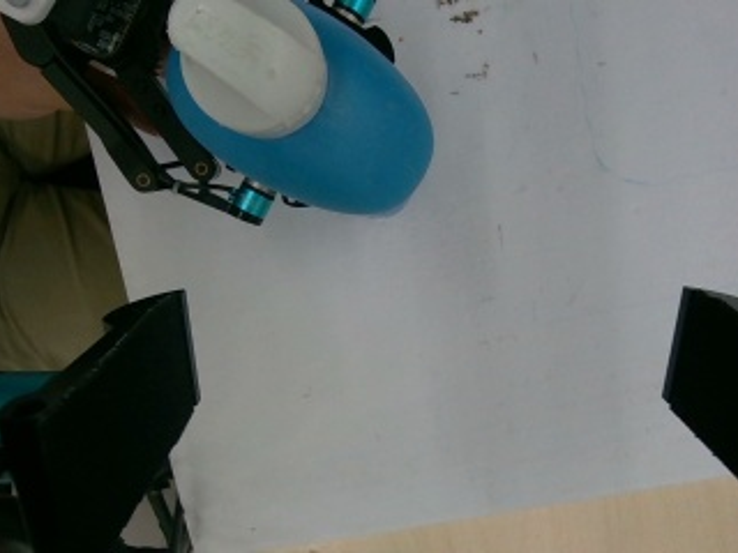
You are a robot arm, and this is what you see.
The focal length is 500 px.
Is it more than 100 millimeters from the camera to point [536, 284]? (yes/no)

yes

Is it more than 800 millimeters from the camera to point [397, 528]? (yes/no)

no

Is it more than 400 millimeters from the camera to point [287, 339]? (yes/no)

no

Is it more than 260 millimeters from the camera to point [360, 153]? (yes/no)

no

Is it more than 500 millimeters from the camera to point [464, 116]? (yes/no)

no

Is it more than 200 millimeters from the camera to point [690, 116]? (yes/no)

yes

